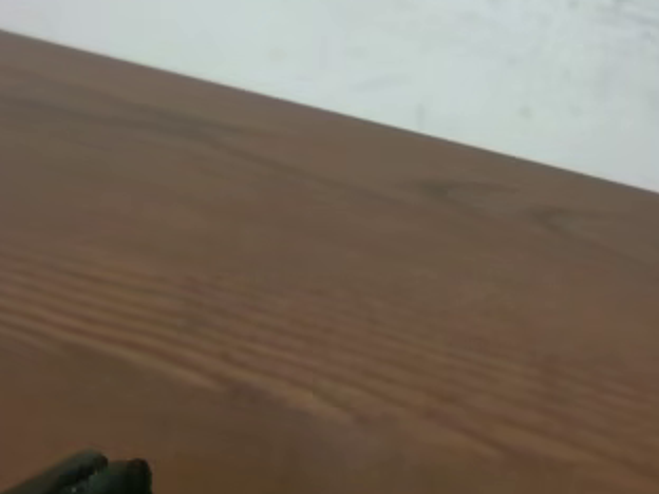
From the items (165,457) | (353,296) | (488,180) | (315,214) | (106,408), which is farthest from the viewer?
(488,180)

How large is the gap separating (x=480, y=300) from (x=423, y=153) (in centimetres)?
20.4

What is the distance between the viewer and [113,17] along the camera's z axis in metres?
0.640

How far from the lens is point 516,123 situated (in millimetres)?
582

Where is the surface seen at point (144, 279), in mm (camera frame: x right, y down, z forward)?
(-99, 18, 400)

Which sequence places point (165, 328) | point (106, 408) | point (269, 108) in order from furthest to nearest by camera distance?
point (269, 108) > point (165, 328) > point (106, 408)

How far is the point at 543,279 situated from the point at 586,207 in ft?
0.416

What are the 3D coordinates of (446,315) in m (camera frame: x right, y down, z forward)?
(0.069, 0.040, 0.398)

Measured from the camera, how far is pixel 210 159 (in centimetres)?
52.8

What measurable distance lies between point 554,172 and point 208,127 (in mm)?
295

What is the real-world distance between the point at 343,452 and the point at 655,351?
0.679 feet

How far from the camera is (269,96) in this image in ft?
2.088

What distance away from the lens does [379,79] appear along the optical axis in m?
0.597

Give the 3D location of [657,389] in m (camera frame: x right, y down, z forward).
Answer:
(0.184, 0.081, 0.360)

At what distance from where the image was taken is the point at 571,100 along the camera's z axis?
559 mm

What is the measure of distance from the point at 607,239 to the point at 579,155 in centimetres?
11.4

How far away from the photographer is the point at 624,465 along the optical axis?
312mm

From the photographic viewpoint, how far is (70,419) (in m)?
0.314

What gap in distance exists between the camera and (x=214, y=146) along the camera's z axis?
545mm

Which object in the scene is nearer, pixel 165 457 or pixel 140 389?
pixel 165 457

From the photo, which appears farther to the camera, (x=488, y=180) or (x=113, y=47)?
(x=113, y=47)

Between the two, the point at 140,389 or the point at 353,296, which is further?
the point at 353,296

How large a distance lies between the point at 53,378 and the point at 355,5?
1.247 ft
